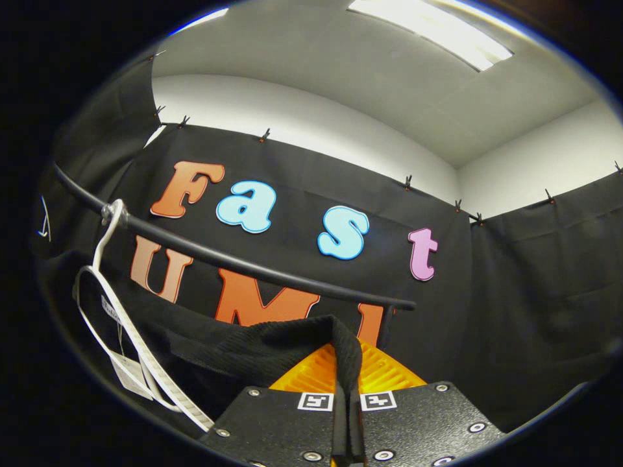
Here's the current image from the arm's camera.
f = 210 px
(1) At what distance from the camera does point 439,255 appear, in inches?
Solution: Maybe 37 inches.
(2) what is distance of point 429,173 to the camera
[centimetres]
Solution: 191 centimetres, roughly.
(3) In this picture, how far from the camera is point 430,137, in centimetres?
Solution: Roughly 190 centimetres from the viewpoint.
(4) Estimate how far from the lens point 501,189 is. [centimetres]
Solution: About 137 centimetres.
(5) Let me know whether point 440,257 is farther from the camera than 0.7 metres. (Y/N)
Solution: Y.
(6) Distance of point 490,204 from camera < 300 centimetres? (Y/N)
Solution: Y.
